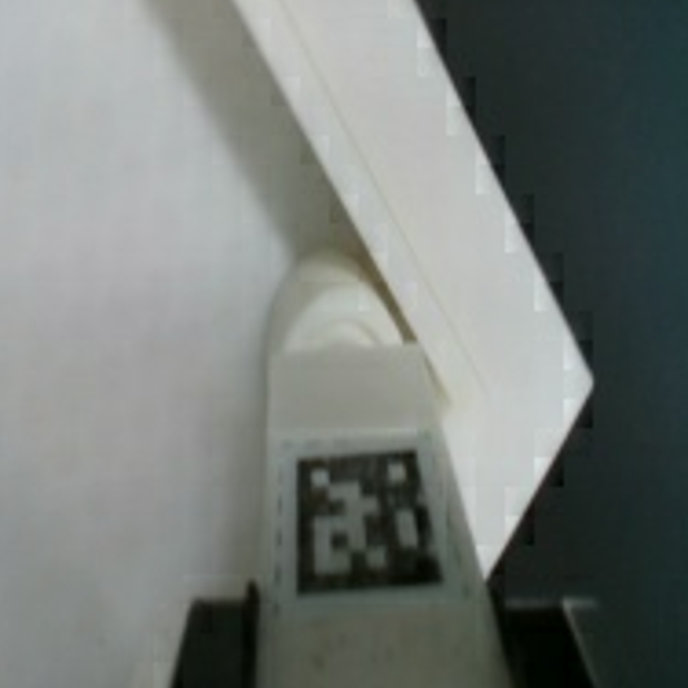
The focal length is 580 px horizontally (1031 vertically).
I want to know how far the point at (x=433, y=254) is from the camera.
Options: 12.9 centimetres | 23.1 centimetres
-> 12.9 centimetres
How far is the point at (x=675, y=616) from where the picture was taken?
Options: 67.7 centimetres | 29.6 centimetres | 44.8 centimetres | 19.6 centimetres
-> 19.6 centimetres
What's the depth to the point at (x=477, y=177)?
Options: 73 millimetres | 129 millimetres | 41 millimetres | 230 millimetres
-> 129 millimetres
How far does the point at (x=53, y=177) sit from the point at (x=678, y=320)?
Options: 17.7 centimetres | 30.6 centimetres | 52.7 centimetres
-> 17.7 centimetres
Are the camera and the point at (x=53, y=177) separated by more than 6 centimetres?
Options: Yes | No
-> Yes
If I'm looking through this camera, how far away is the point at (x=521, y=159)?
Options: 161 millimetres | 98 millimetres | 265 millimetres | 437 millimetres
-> 161 millimetres
